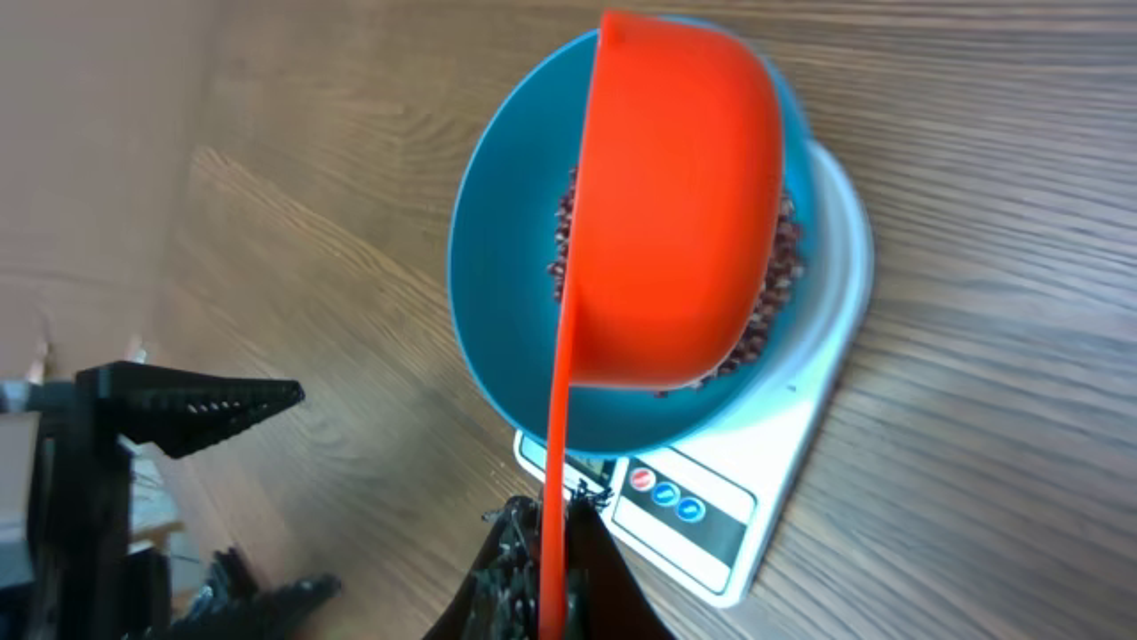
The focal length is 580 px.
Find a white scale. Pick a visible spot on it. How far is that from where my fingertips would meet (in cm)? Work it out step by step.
Where the fingertips would meet: pixel (562, 529), depth ≈ 9.5 cm
White scale: pixel (700, 491), depth ≈ 27.0 cm
Ahead = object depth - fingertip depth = 27.0 - 9.5 = 17.5 cm
Right of the fingertips ≈ 6.5 cm
Down from the fingertips ≈ 4.7 cm
Distance = √(ahead² + right² + down²) = √(17.5² + 6.5² + 4.7²) = 19.3 cm
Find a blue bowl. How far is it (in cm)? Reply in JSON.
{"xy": [626, 424], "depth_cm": 24.5}
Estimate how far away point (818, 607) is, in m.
0.25
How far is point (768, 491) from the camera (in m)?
0.25
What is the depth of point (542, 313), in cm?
29.3
